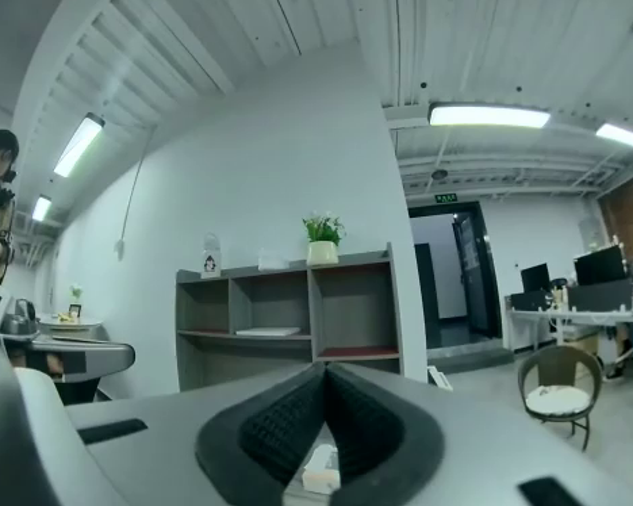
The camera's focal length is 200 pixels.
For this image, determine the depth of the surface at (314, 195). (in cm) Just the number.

82.1

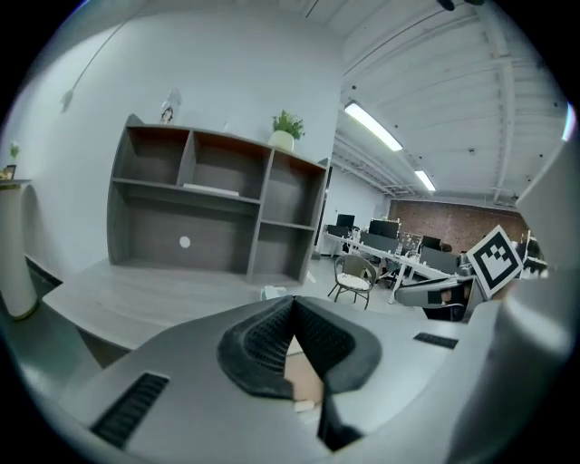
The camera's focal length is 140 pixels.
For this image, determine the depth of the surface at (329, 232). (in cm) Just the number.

354.5

